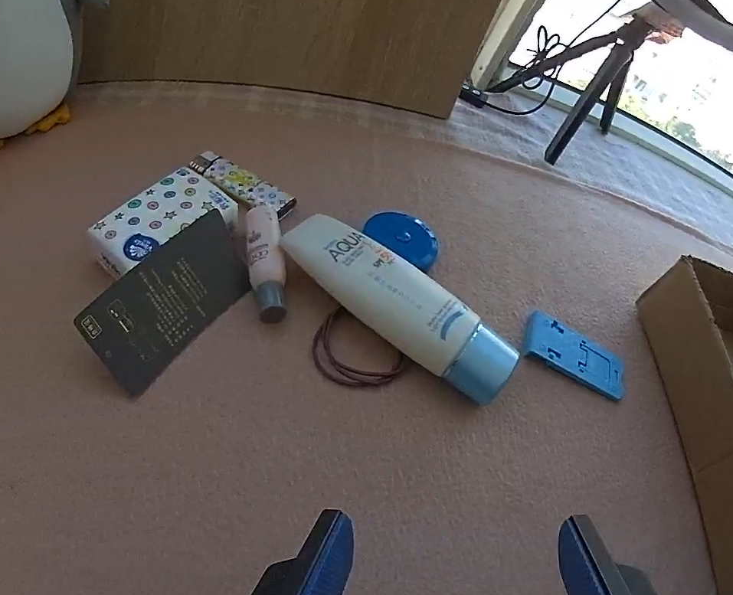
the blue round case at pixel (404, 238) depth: 0.291m
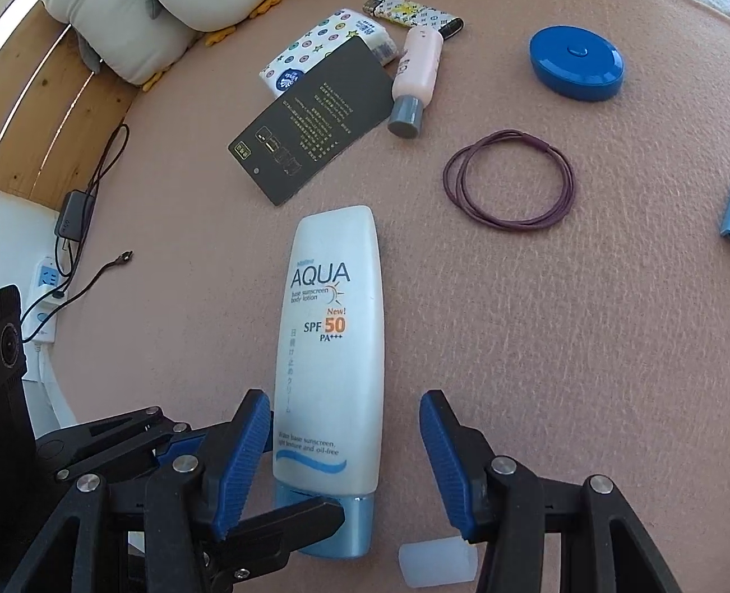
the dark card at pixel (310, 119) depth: 0.166m
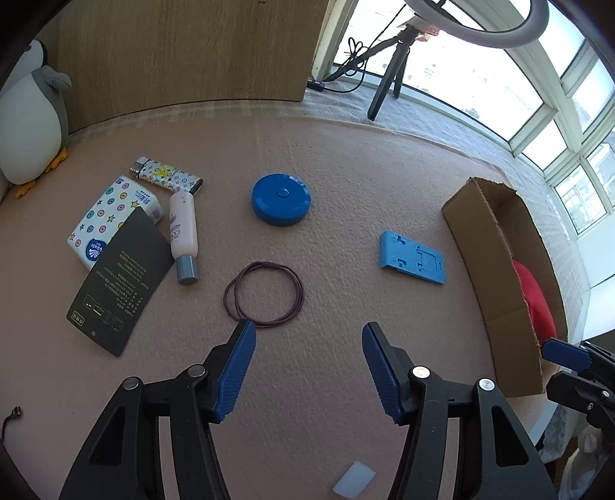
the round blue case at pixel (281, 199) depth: 0.185m
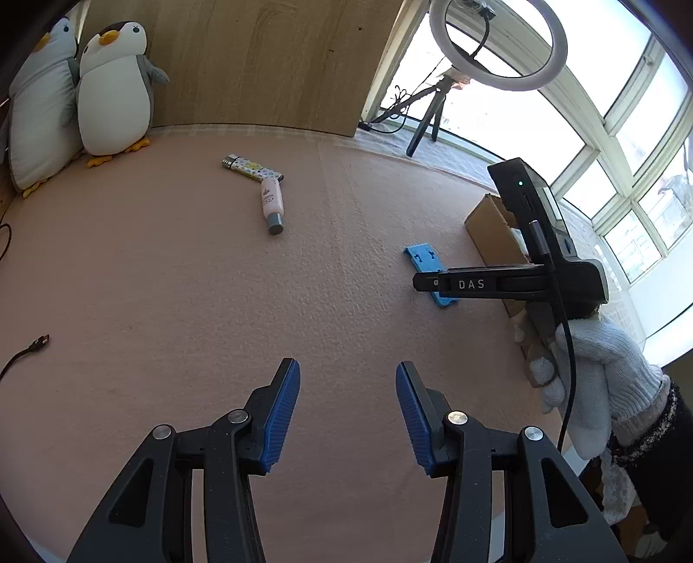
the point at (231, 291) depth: 0.201m
